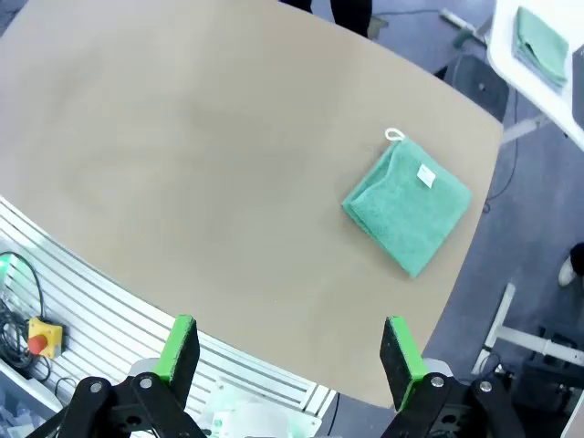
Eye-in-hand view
Estimate how far from the lens the surface at (273, 377) is. Answer in mm.
Approximately 634 millimetres

Give me the depth of the surface at (420, 114). Answer in mm.
Approximately 551 millimetres

Checking: how far is the surface at (98, 318) from my camera right now? Answer in mm.
Approximately 614 millimetres

